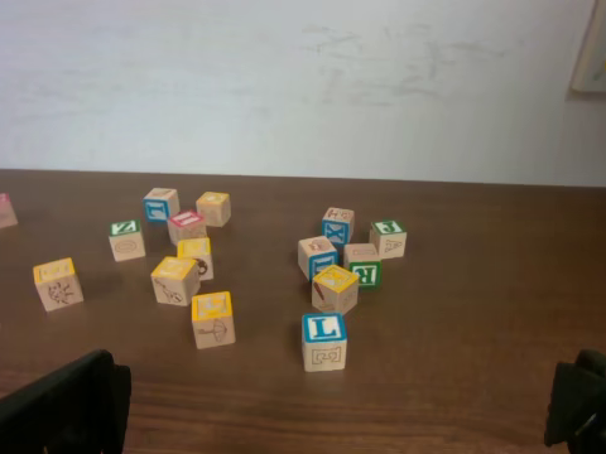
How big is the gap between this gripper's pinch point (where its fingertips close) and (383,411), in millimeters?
214

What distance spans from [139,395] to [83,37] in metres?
0.491

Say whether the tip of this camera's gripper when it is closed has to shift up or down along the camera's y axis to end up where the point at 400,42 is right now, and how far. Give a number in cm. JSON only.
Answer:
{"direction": "up", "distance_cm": 27.7}

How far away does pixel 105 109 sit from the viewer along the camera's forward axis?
0.605m

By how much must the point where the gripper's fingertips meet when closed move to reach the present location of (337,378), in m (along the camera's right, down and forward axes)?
(0.023, 0.079, 0.211)

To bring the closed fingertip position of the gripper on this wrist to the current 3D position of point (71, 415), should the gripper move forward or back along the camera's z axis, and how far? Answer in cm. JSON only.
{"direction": "back", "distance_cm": 2.0}

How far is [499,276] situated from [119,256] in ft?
1.309

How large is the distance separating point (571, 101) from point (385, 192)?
0.933 feet

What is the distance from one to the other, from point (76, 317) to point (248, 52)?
1.269 feet

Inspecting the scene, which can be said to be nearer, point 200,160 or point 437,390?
point 437,390

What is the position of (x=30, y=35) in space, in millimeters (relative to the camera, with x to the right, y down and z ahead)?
(-366, -258, 560)

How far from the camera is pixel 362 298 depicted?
0.386 metres

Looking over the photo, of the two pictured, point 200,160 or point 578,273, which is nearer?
point 578,273

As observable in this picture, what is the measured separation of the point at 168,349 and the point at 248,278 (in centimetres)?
11.0

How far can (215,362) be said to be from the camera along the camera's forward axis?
1.051 ft

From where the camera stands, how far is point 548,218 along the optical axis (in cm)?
52.3

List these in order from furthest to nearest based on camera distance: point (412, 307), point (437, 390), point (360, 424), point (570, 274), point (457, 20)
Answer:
1. point (457, 20)
2. point (570, 274)
3. point (412, 307)
4. point (437, 390)
5. point (360, 424)

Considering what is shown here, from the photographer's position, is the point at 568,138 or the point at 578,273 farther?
the point at 568,138

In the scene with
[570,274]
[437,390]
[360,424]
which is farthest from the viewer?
[570,274]

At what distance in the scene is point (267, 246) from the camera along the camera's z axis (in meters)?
0.466

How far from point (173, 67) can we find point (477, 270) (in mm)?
473

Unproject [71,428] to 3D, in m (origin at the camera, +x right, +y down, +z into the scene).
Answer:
(-0.042, 0.037, 0.076)

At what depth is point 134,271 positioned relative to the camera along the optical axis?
16.74 inches

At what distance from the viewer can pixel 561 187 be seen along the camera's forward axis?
610 millimetres

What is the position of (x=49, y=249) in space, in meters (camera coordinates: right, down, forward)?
(-0.281, 0.025, 0.464)

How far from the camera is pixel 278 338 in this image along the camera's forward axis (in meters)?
0.343

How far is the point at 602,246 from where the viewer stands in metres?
0.465
